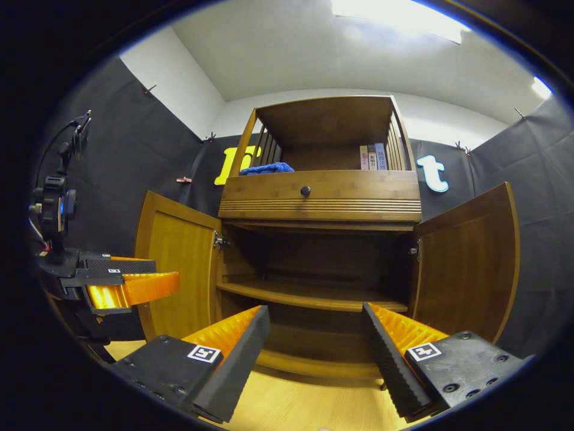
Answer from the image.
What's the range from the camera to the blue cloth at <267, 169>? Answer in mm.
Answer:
620 millimeters
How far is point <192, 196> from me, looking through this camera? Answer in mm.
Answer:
1177 millimeters
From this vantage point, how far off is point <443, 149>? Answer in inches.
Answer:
35.2 inches
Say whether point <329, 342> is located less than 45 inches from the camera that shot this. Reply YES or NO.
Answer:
YES
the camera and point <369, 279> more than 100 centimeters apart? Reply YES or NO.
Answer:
NO
